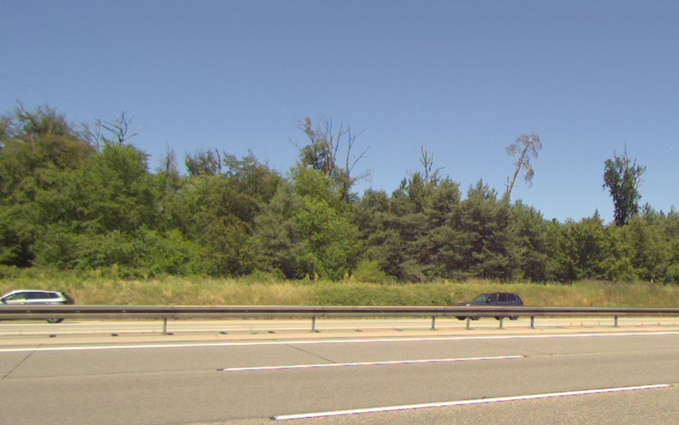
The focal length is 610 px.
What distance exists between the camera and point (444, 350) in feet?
39.4

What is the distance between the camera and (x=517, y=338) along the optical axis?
14.3m

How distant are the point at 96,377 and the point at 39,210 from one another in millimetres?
54878

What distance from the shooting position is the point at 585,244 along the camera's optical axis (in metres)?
64.6

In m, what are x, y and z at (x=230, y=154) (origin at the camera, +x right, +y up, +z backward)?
(-12.38, 6.29, -74.39)

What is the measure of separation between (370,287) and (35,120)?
4939 centimetres

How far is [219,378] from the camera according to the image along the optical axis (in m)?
8.62

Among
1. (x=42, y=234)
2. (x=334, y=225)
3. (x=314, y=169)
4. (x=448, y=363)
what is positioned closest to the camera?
(x=448, y=363)

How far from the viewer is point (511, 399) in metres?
7.12

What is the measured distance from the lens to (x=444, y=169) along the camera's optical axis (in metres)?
70.0

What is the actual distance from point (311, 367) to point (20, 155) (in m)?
61.3

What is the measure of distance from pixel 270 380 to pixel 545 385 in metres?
3.84

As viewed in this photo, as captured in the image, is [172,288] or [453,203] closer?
[172,288]

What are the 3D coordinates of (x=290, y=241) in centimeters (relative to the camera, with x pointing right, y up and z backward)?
(-456, -270, -5973)

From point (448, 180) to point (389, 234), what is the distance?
951 cm

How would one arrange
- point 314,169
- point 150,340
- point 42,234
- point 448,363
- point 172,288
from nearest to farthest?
point 448,363
point 150,340
point 172,288
point 42,234
point 314,169

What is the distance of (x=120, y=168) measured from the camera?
62170 millimetres

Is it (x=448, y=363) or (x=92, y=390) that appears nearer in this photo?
(x=92, y=390)

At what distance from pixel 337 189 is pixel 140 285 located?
42.8 meters

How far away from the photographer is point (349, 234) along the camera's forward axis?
6131cm

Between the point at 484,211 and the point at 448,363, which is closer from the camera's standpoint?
the point at 448,363

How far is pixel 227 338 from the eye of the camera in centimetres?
1383

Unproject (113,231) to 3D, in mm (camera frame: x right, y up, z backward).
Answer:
(-20220, -1845, -59103)
